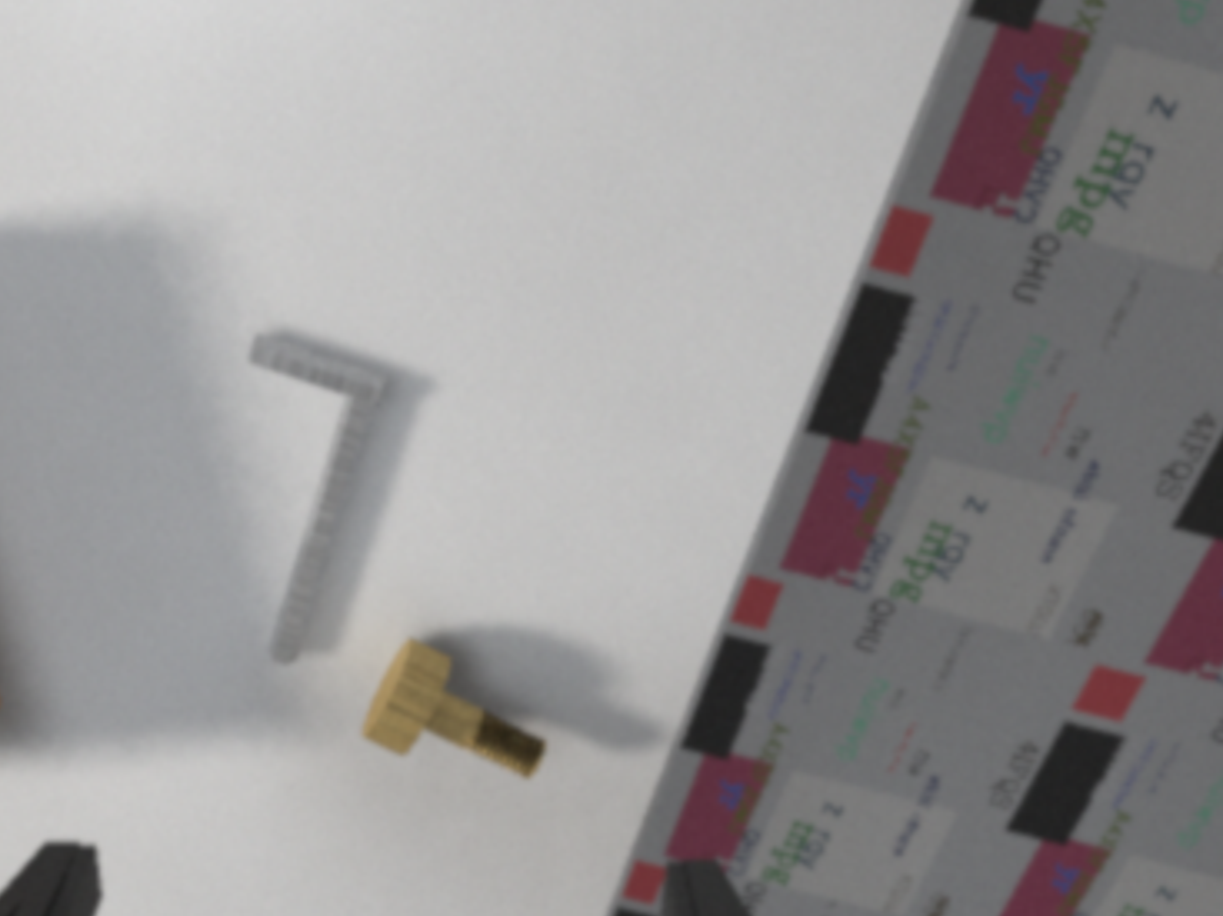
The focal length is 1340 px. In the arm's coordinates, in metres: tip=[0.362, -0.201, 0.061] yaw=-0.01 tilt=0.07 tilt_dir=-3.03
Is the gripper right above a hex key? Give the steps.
Hex key: at (334, 477)
Spot straight below the gripper: (435, 621)
Error right in the picture: about -0.016 m
Error up in the picture: about 0.030 m
Picture right, in the arm's axes = (cos(yaw), sin(yaw)) = (cos(-0.01), sin(-0.01)) = (1.000, -0.010)
Picture up, in the arm's axes = (-sin(yaw), cos(yaw)) = (0.010, 1.000)
Move = error right * picture right + error up * picture up = -0.016 * (1.000, -0.010) + 0.030 * (0.010, 1.000) = (-0.016, 0.030) m
New position = tip + move = (0.362, -0.201) + (-0.016, 0.030) = (0.346, -0.171) m
Distance to move = sqrt((-0.016)^2 + 0.030^2) = 0.034 m
Lined up (within 0.02 m)? 0.034 >= 0.02, so no
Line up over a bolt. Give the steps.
Bolt: at (434, 711)
Spot straight below the gripper: (435, 621)
Error right in the picture: about 0.002 m
Error up in the picture: about -0.010 m
Picture right, in the arm's axes = (cos(yaw), sin(yaw)) = (cos(-0.01), sin(-0.01)) = (1.000, -0.010)
Picture up, in the arm's axes = (-sin(yaw), cos(yaw)) = (0.010, 1.000)
Move = error right * picture right + error up * picture up = 0.002 * (1.000, -0.010) + (-0.010) * (0.010, 1.000) = (0.002, -0.010) m
New position = tip + move = (0.362, -0.201) + (0.002, -0.010) = (0.364, -0.211) m
Distance to move = sqrt(0.002^2 + (-0.010)^2) = 0.010 m
Lined up before moving (within 0.02 m)? 0.010 < 0.02, so yes
